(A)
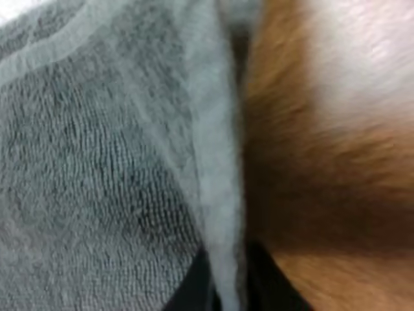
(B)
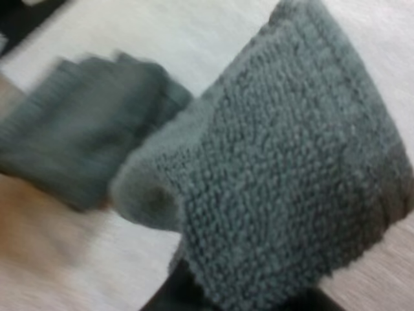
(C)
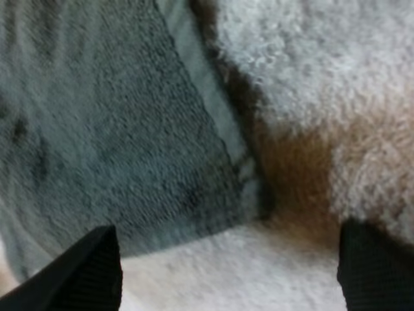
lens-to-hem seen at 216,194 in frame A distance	122 mm.
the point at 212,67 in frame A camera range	123 mm.
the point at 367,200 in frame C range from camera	114 mm.
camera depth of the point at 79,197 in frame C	197 mm.
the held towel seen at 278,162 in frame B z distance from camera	94 mm.
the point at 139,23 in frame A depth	132 mm.
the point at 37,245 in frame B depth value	370 mm.
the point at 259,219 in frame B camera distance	94 mm.
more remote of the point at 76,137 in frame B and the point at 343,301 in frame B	The point at 76,137 in frame B.
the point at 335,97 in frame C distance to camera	111 mm.
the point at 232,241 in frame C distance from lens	157 mm.
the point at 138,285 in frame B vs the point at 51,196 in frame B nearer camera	The point at 138,285 in frame B.
